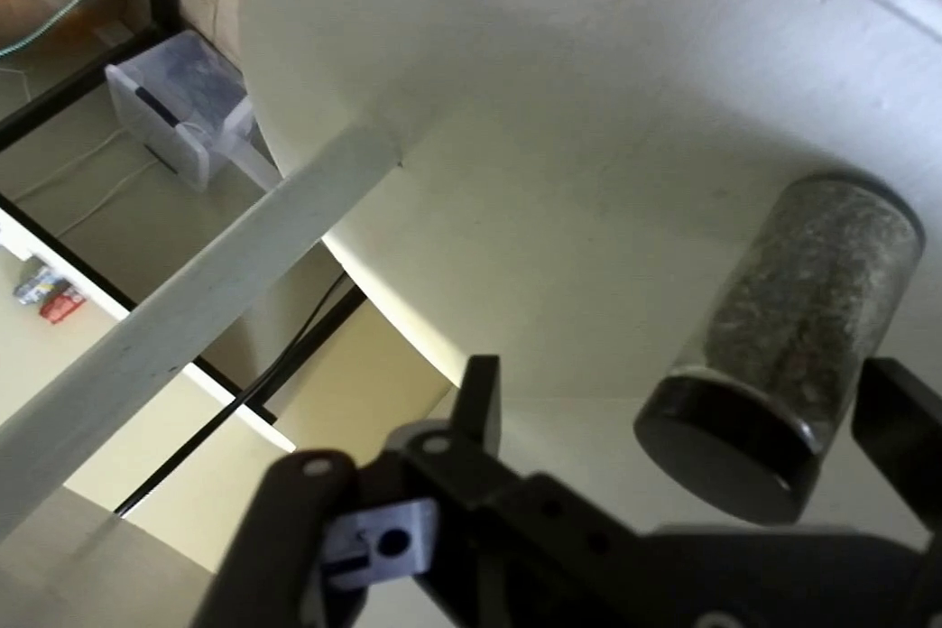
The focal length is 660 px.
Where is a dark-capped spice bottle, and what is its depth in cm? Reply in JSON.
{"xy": [799, 299], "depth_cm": 16.6}
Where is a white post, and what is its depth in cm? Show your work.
Position in the image: (195, 268)
Edges: (139, 308), (189, 361)
Size in pixels = sqrt((189 - 139)^2 + (361 - 308)^2) = 73 px
Actual size: about 3.0 cm
Distance from the camera = focal length * actual size / size in pixels = 660 * 3.0 / 73 = 27.1 cm
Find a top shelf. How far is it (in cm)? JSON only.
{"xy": [547, 230], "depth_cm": 31.6}
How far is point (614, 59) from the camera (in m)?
0.208
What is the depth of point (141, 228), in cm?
232.8
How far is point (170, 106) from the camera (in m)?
2.165
